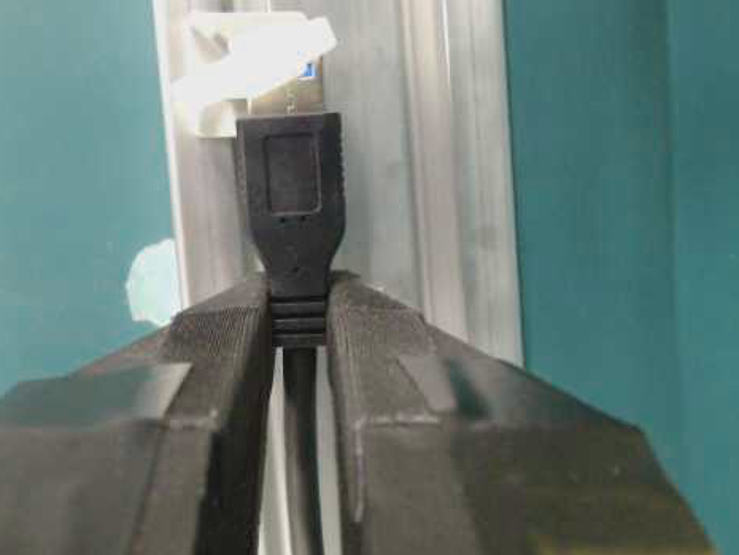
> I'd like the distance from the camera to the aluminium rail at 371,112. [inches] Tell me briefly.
Somewhere near 7.0 inches.
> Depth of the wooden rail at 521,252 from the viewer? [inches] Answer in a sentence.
I don't see any wooden rail in this image.
